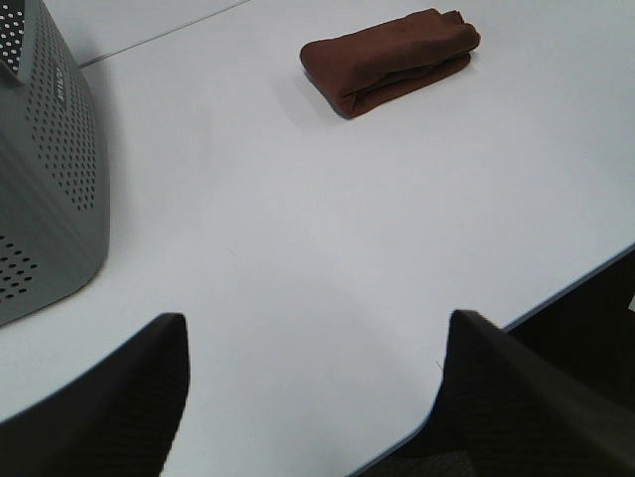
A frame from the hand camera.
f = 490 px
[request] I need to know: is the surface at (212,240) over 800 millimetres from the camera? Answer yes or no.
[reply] No
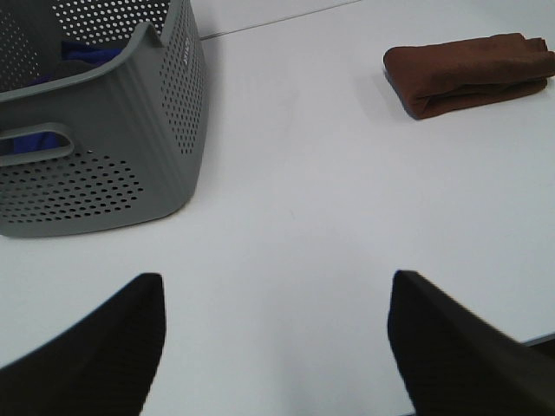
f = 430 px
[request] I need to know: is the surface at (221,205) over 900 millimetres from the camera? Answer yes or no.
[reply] No
